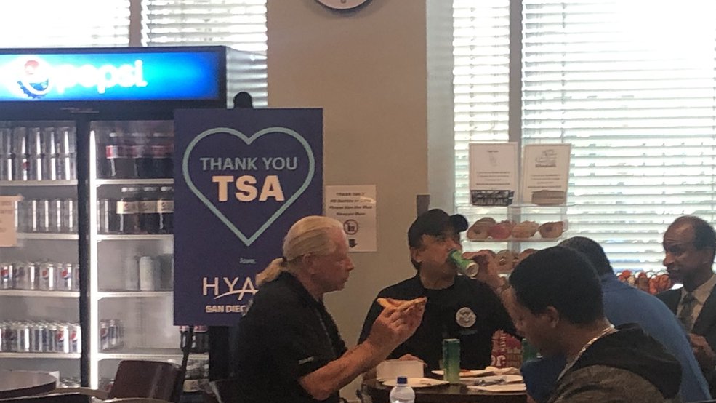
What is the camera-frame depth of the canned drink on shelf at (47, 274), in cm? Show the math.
Edges: (48, 262), (47, 290)
Real size parallel to the image plane: about 16.4 cm
Apparent size = sqrt((48 - 47)^2 + (290 - 262)^2) = 28 px
Focal length: about 1130 px
Depth = focal length * real size / apparent size = 1130 * 16.4 / 28 = 661.9 cm
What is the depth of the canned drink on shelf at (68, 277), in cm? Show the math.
Edges: (68, 263), (68, 291)
Real size parallel to the image plane: about 16.3 cm
Apparent size = 291 - 263 = 28 px
Depth = focal length * real size / apparent size = 1130 * 16.3 / 28 = 657.8 cm
